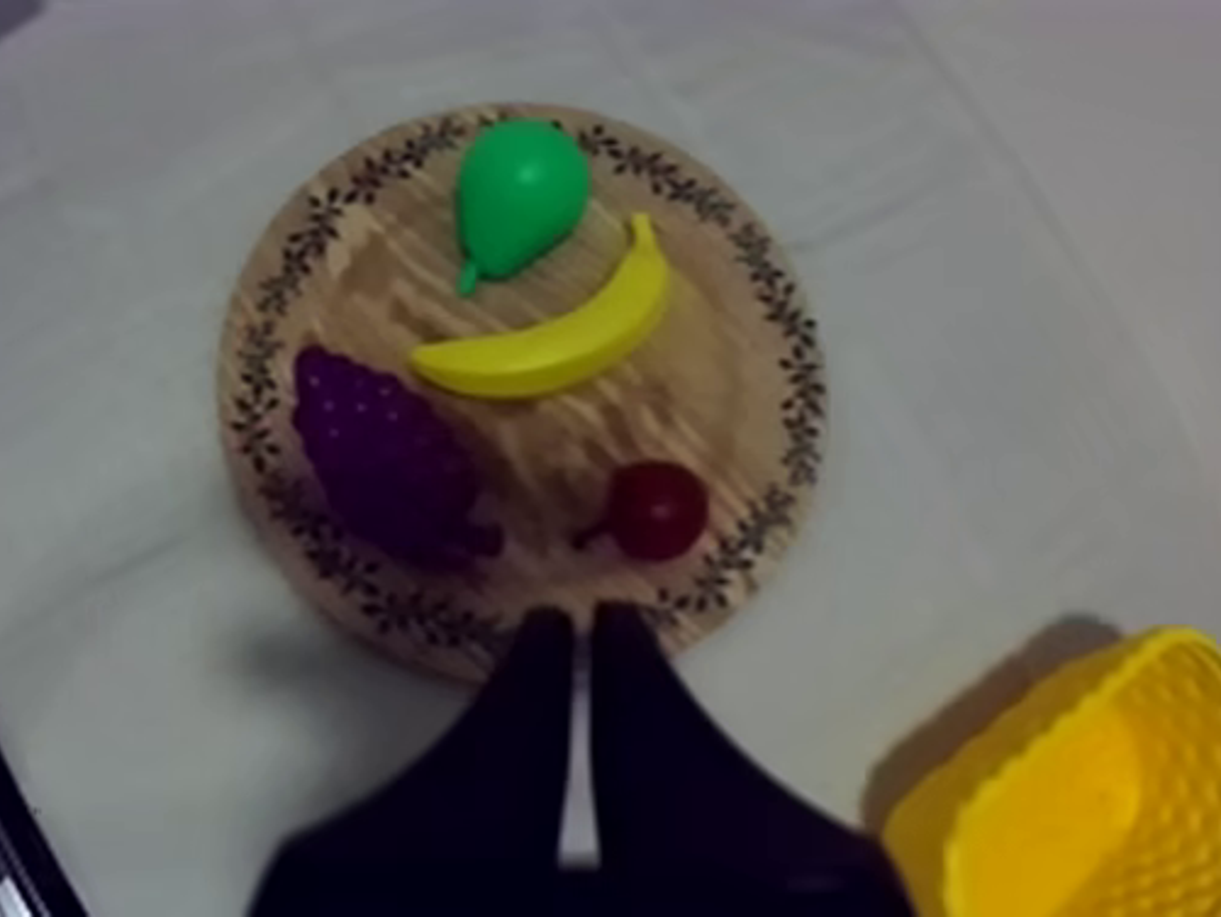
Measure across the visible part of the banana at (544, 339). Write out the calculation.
True span ~ 12.1 cm
Endpoints: (457, 392), (666, 266)
Span in pixels = sqrt((666 - 457)**2 + (392 - 266)**2) = 244 px
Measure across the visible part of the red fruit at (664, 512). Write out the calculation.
True span ~ 4.8 cm
Endpoints: (606, 502), (709, 521)
Span in pixels = sqrt((709 - 606)**2 + (521 - 502)**2) = 105 px
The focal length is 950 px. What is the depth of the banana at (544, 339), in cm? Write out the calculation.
Distance = focal length * true span / span in pixels = 950 * 12.1 / 244 = 47.1 cm
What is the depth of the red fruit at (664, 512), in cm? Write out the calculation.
Distance = focal length * true span / span in pixels = 950 * 4.8 / 105 = 43.4 cm
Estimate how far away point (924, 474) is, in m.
0.509
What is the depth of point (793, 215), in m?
0.525
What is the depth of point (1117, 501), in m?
0.537
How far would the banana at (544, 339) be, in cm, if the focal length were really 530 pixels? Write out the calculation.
Distance = focal length * true span / span in pixels = 530 * 12.1 / 244 = 26.3 cm
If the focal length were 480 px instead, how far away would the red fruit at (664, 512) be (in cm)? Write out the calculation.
Distance = focal length * true span / span in pixels = 480 * 4.8 / 105 = 21.9 cm
